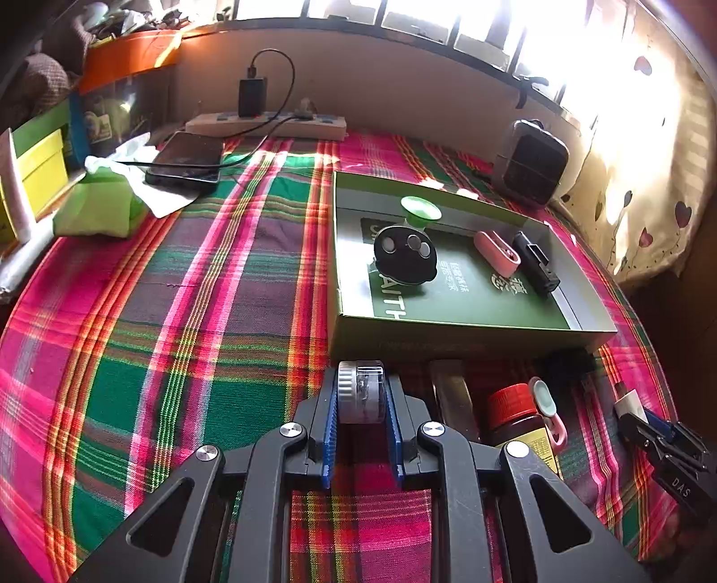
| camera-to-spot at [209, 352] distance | 127 millimeters |
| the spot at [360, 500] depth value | 97 millimeters |
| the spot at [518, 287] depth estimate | 214 millimeters |
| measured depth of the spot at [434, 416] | 129 millimeters |
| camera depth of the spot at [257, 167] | 265 millimeters |
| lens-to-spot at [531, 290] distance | 217 millimeters |
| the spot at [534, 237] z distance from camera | 261 millimeters |
